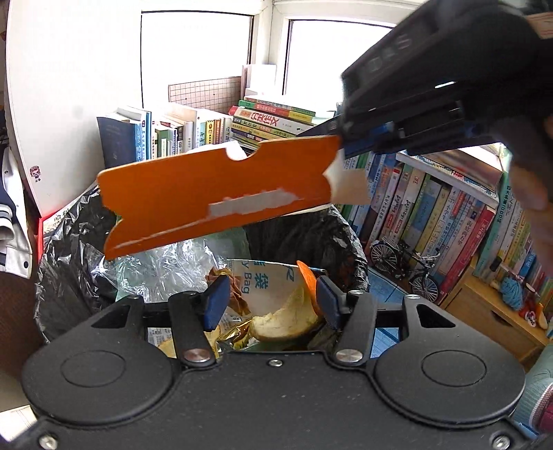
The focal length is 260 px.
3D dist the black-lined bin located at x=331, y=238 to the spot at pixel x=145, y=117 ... 39 cm
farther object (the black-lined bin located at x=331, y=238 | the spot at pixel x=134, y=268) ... the spot at pixel x=134, y=268
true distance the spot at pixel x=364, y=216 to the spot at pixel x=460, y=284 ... 24 cm
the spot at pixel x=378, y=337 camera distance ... 37 cm
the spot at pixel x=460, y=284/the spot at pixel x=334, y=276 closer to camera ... the spot at pixel x=334, y=276
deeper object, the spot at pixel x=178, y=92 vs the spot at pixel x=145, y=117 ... the spot at pixel x=178, y=92
